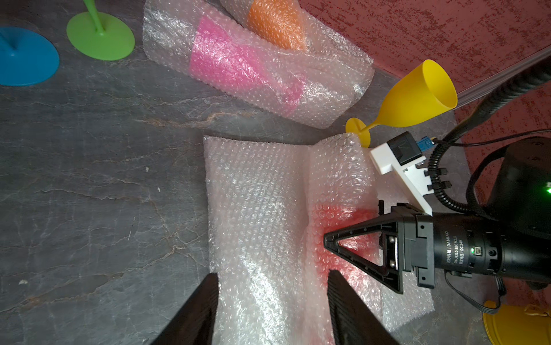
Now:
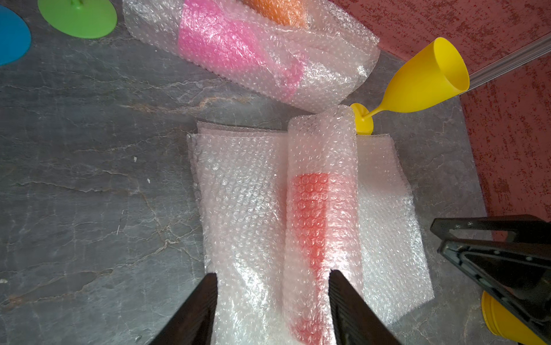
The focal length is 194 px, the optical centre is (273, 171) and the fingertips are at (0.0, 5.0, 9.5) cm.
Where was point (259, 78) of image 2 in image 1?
[263, 95]
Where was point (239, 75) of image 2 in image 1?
[244, 93]
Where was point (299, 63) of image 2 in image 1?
[299, 82]
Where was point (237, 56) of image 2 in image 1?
[242, 76]
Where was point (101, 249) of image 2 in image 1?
[114, 253]
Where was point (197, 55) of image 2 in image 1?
[206, 75]
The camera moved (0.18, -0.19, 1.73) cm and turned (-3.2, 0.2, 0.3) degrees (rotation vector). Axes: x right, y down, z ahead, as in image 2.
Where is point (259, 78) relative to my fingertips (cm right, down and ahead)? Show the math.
In image 1: (263, 95)
Lens distortion: small
With the camera's turn undone = (263, 95) rotated by (3.2, -0.2, -0.3) degrees = (262, 82)
Disparity in y = 82 - 78 = 4 px, too small to triangulate
Estimated depth ~ 28.1 cm
Right of the camera ~ -2.0 cm
Down from the camera ~ -12.6 cm
Offset = (right, down, depth) - fingertips = (-2.0, -12.6, 28.1) - (0.0, 5.0, 9.5) = (-2.0, -17.6, 18.6) cm
Between the fingers? no
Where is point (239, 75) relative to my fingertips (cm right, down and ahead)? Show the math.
In image 1: (244, 93)
Lens distortion: small
With the camera's turn undone = (244, 93) rotated by (3.2, -0.2, -0.3) degrees = (242, 80)
Disparity in y = 80 - 75 = 5 px, too small to triangulate
Estimated depth ~ 27.9 cm
Right of the camera ~ -4.8 cm
Down from the camera ~ -12.9 cm
Offset = (right, down, depth) - fingertips = (-4.8, -12.9, 27.9) - (0.0, 5.0, 9.5) = (-4.8, -17.9, 18.4) cm
Between the fingers? no
